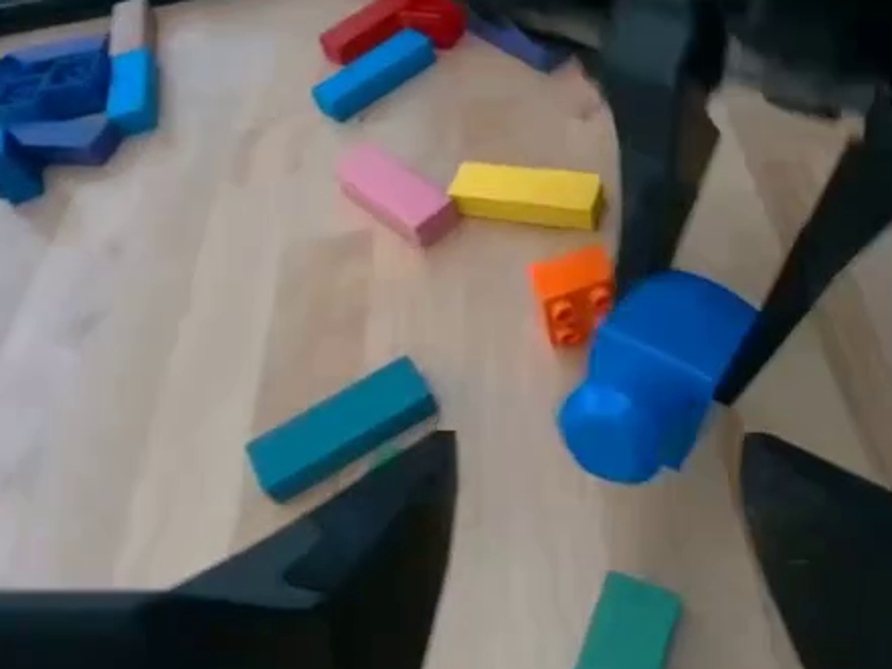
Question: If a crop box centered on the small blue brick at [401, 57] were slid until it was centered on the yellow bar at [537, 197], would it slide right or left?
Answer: Right

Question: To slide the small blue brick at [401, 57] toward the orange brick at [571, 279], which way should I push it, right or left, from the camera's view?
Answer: Right

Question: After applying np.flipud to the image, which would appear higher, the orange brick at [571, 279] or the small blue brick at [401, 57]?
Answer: The orange brick

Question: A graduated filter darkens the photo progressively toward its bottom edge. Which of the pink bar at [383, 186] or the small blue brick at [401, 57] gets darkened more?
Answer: The pink bar

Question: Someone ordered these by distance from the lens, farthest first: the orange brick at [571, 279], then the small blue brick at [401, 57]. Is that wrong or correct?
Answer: Wrong

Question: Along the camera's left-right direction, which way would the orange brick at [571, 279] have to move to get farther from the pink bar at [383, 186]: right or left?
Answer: Right

